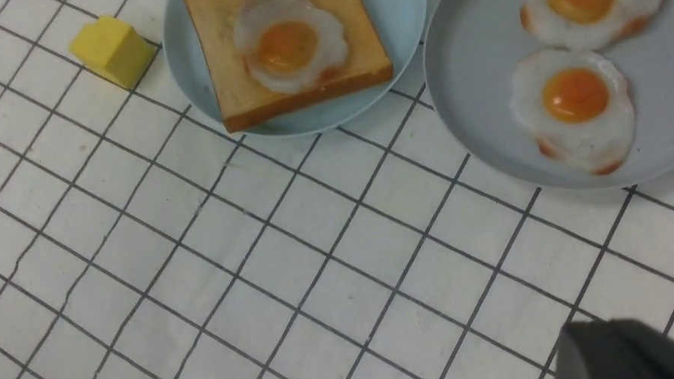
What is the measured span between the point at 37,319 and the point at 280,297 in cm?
17.1

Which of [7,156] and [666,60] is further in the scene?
[7,156]

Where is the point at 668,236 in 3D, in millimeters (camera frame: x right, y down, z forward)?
(192, 28, 399)

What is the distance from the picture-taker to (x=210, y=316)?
1.438 feet

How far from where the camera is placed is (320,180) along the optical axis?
454mm

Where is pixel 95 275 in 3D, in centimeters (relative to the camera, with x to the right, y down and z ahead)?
(-16.4, 5.9, 46.4)

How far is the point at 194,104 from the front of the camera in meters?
0.468

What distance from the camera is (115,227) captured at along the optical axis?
18.61 inches

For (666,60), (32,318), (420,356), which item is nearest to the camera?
(420,356)

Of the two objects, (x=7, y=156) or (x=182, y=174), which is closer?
(x=182, y=174)

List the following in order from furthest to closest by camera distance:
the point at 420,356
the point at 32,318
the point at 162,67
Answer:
the point at 162,67
the point at 32,318
the point at 420,356

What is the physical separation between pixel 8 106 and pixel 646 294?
0.464 metres

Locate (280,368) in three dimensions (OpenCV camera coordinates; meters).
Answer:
(-0.035, 0.111, 0.418)

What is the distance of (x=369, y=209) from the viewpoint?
441mm

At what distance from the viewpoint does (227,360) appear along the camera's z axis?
42.7 cm

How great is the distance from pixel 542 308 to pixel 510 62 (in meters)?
0.160

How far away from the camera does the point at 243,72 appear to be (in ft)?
1.492

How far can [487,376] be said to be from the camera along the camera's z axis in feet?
1.292

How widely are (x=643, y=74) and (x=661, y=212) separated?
89 mm

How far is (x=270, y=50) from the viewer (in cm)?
45.4

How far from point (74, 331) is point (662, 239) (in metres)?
0.374

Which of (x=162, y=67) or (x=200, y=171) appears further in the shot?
(x=162, y=67)

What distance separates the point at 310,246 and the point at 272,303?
0.142 feet
